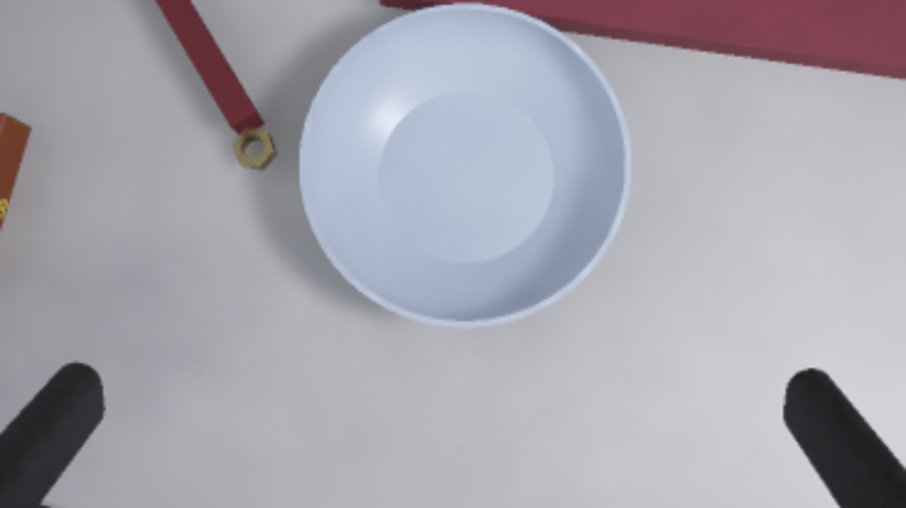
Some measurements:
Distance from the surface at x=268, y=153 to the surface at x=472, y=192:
2.8 inches
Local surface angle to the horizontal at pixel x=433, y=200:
0 deg
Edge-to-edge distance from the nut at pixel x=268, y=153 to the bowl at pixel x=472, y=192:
0.8 inches
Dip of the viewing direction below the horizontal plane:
83 deg
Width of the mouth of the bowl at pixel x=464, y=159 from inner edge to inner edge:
4.0 inches
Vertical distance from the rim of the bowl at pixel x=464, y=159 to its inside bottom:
0.9 inches
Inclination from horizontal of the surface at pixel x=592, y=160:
40 deg
